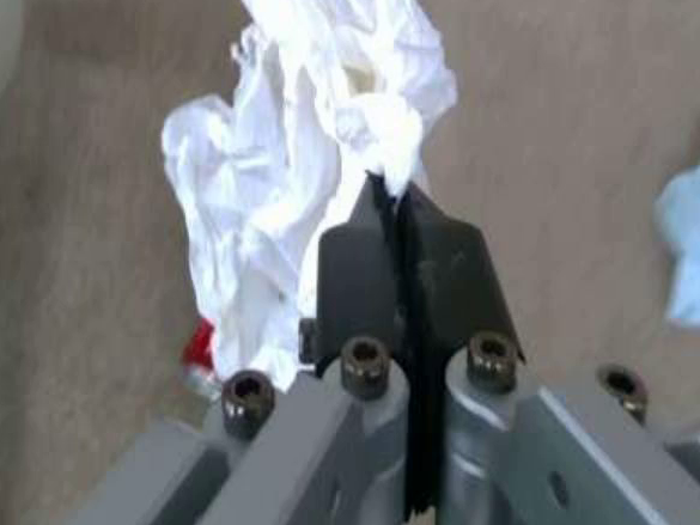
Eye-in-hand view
The camera depth at the point at (505,371) is 0.095 metres.
The distance from the point at (586,67) to the point at (557,23) is 0.032 metres.
From the lens, the point at (557,23) is about 0.411 metres away.
When the point at (586,67) and the point at (13,154) are compared by distance to the camera, the closer is the point at (586,67).
Weighing the point at (570,144) against the point at (394,414) for camera distance, the nearer is the point at (394,414).
